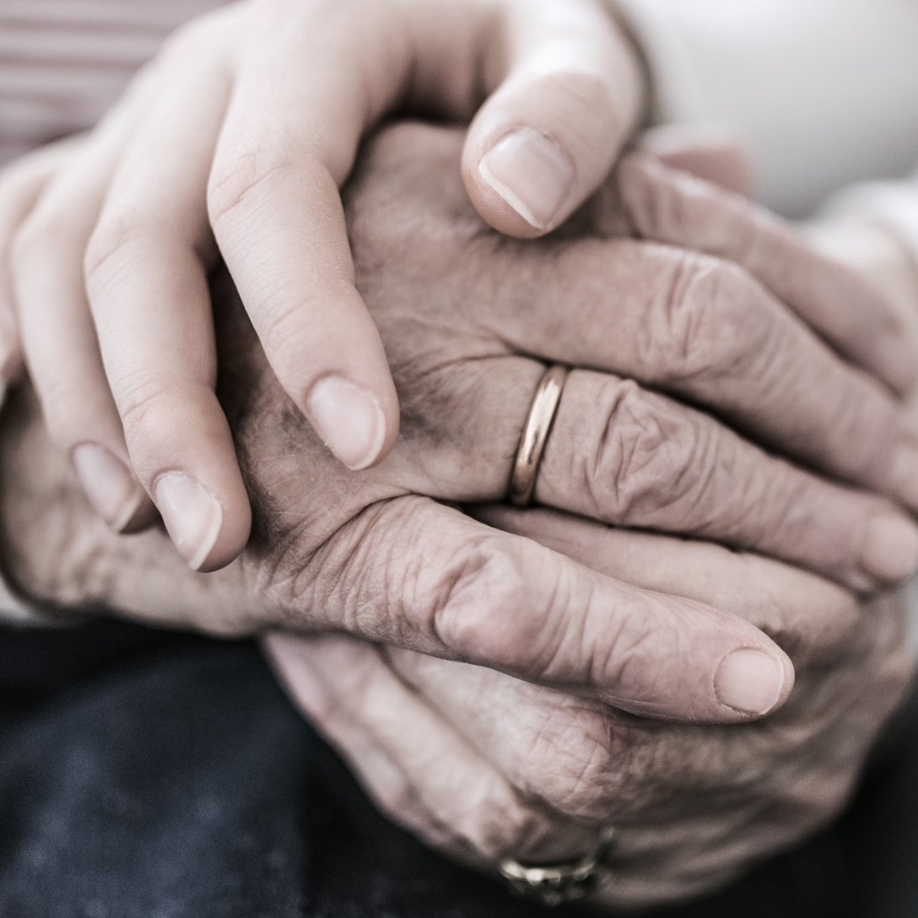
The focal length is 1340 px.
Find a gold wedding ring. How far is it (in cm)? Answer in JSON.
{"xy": [537, 434], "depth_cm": 18.9}
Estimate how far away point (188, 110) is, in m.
0.20
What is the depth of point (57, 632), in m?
0.24
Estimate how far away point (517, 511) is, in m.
0.20
